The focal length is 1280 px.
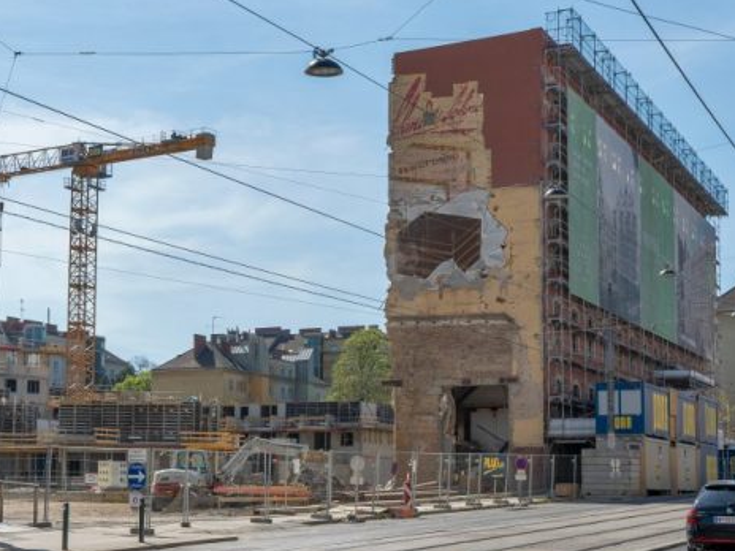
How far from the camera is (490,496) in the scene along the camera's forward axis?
2193 inches

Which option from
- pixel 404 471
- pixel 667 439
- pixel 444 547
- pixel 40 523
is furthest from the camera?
pixel 667 439

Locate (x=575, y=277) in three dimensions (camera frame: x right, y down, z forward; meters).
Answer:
(12.74, 0.15, 78.37)

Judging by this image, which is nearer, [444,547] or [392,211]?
[444,547]

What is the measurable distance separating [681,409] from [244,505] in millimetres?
40815

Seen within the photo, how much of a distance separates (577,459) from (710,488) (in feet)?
165

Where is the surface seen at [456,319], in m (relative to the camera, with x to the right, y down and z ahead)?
(5.37, 2.61, 76.94)

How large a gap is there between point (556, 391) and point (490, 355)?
16.3ft

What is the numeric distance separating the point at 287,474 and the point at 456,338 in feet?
95.1

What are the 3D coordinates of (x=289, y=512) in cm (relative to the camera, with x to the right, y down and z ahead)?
(-245, 741, 4007)

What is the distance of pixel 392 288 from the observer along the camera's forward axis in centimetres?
7961

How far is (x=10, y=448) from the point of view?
73.3 metres

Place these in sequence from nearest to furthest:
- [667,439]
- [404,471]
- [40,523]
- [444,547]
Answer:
1. [444,547]
2. [40,523]
3. [404,471]
4. [667,439]

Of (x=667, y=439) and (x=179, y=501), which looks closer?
(x=179, y=501)

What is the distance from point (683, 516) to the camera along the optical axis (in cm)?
3899

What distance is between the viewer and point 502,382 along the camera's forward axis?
7530 cm

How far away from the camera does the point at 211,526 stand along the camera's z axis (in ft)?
109

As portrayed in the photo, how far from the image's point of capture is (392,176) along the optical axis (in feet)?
262

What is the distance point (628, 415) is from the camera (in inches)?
2694

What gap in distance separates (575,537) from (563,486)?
36854mm

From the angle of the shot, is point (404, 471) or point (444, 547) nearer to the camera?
point (444, 547)

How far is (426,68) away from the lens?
262 ft

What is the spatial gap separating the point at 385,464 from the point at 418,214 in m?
15.4
